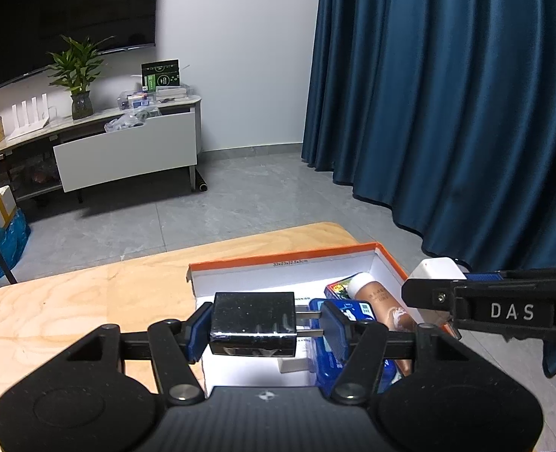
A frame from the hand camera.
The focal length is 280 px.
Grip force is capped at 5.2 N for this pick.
What's the range from the camera to the orange-rimmed white box @ [286, 258]? No need to be exact. Tell me briefly. Answer: It's 30 cm away.
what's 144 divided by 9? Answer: 16
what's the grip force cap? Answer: 5.2 N
How far does the camera sit from the point at [258, 69]? No need to be exact. Tell me briefly. Answer: Approximately 144 cm.
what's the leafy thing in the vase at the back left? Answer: a green plant
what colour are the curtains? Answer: The curtains are dark blue.
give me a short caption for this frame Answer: Gripper holding a black plug over a box
